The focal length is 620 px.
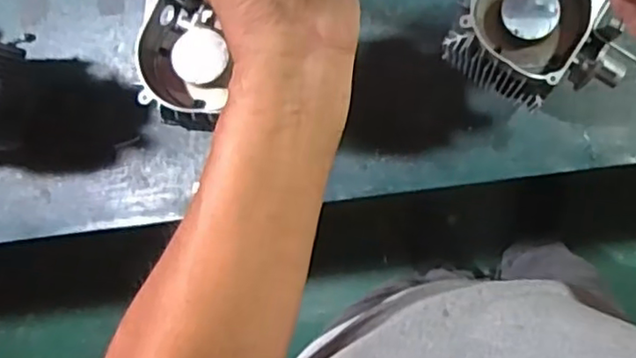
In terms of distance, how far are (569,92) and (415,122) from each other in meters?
0.185

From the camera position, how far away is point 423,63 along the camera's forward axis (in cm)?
72.5

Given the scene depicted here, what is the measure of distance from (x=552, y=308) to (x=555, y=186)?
1081 millimetres

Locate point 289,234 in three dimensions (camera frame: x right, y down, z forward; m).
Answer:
(-0.014, 0.030, 0.364)

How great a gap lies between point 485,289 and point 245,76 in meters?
0.198

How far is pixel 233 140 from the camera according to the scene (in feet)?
1.150

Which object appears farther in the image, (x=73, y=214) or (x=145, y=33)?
(x=73, y=214)

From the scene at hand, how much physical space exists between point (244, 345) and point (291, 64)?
0.159 meters

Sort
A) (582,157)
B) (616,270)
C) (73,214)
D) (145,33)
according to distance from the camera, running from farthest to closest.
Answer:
(616,270)
(73,214)
(582,157)
(145,33)

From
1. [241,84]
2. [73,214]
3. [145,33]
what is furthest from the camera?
[73,214]

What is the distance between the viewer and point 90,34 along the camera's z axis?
2.712 feet

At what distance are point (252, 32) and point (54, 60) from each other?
0.559m

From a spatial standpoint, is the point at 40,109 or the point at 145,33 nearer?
the point at 145,33

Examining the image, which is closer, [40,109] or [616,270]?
[40,109]

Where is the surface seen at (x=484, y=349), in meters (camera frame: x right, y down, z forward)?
(0.088, 0.089, 0.326)

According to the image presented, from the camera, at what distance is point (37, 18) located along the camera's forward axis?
0.838m

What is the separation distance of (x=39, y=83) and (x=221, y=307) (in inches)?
22.26

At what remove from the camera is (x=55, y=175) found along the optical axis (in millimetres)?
840

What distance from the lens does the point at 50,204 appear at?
84.6cm

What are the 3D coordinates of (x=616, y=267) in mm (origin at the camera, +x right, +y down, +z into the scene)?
(670, 202, 1332)

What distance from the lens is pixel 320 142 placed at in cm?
35.5

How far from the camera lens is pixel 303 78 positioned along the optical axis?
13.42 inches

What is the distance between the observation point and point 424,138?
73.0cm
